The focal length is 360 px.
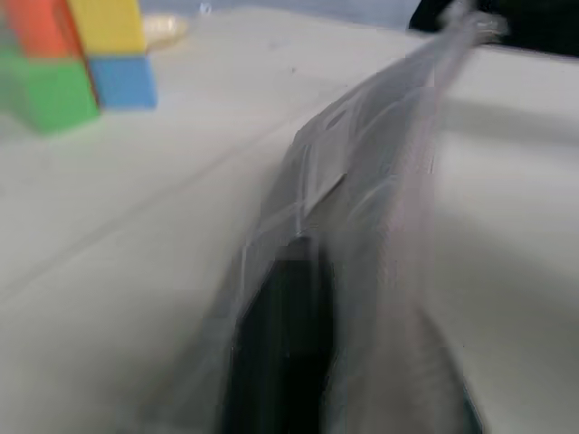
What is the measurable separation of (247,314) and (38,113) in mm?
311

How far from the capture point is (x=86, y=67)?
311mm

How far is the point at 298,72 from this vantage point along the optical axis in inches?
17.00

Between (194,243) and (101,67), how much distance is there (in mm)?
220

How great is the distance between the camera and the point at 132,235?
0.675ft

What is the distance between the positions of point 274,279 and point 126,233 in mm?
160

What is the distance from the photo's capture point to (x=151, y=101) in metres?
0.341

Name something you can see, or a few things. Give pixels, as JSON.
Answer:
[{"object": "pouch", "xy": [380, 164]}]

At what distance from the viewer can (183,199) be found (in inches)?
9.19

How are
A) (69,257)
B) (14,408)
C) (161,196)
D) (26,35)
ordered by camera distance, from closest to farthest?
(14,408) → (69,257) → (161,196) → (26,35)

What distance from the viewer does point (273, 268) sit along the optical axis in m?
0.079

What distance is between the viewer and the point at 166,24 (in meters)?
0.496

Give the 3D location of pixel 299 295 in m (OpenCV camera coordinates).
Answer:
(0.002, 0.015, 0.071)

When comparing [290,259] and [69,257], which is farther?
[69,257]

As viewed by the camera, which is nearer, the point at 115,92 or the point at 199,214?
the point at 199,214

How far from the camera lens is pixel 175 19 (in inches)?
19.97

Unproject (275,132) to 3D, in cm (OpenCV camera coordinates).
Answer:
(-1.2, -7.4, 30.5)
